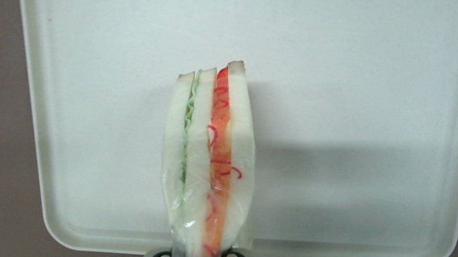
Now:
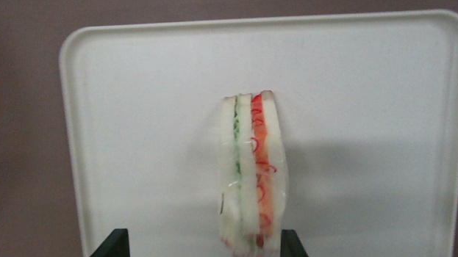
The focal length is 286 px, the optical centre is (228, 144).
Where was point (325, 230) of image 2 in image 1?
[315, 204]
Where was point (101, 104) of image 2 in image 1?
[67, 44]
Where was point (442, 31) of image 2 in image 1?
out of view
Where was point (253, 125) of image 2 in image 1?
moved
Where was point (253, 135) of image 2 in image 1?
moved
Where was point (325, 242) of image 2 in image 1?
[314, 217]
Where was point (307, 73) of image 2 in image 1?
[306, 18]
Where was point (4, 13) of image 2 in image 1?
out of view
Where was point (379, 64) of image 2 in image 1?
[391, 11]
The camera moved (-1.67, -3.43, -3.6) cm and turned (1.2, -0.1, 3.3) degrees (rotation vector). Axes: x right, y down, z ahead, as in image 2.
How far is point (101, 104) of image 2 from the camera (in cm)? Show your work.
Match in image 1: (67, 44)
Lens distortion: small
Corrected for the turn = (67, 44) rotated by (-1.2, 0.1, -3.3) degrees = (63, 60)
Shift in y = 60 − 104 = -44 px
Pixels from centre = 60 − 144 = -84 px
Depth = (focal length × move down − pixels from centre × move ahead) ÷ shift = (286 × (-3.43) − (-84) × (-3.6)) ÷ (-44) = (-980.98 − 302.4) ÷ (-44) = -1283.38 ÷ (-44) = 29.2 cm
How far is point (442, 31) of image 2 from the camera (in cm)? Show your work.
Match in image 1: out of view, so can't triangulate
Depth ≈ 25.3 cm
